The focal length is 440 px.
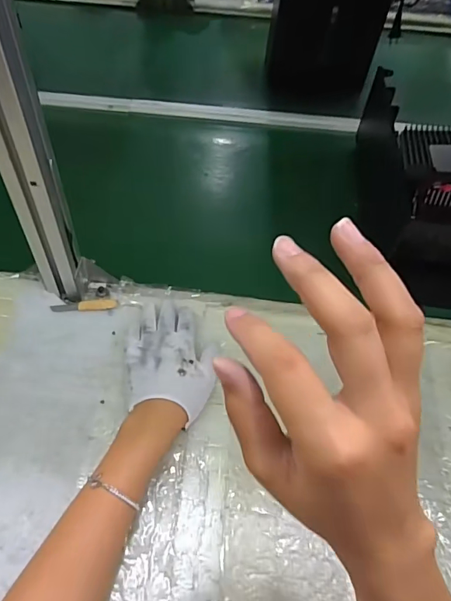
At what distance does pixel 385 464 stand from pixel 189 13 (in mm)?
1217

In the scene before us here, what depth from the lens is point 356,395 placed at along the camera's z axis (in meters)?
0.179

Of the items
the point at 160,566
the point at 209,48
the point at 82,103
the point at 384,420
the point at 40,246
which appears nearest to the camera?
the point at 384,420

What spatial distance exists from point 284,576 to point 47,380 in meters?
0.320

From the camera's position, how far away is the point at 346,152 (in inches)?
31.95

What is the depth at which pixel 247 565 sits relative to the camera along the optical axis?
390 mm

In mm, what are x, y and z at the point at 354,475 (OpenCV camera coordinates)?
(51, 69, 172)

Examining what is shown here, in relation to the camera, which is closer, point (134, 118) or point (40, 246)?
point (40, 246)

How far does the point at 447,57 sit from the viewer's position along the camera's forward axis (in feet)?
3.923

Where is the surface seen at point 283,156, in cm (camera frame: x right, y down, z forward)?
(10.2, -25.7, 82.4)

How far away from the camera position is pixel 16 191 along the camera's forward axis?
423 millimetres

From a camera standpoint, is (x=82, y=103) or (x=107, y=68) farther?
(x=107, y=68)

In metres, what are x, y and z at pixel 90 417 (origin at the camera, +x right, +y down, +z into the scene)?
(-0.149, 0.129, 0.465)

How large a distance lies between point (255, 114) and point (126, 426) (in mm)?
658

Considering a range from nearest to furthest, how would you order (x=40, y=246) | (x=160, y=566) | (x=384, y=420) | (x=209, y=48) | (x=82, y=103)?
(x=384, y=420), (x=160, y=566), (x=40, y=246), (x=82, y=103), (x=209, y=48)

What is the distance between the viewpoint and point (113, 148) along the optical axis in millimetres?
819

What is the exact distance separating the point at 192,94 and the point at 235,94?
11.8cm

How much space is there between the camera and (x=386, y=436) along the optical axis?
17.5 centimetres

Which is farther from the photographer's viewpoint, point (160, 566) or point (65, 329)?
point (65, 329)

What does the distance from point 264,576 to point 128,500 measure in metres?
0.144

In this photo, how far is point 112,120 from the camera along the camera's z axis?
2.638 feet

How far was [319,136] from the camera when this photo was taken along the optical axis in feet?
2.671
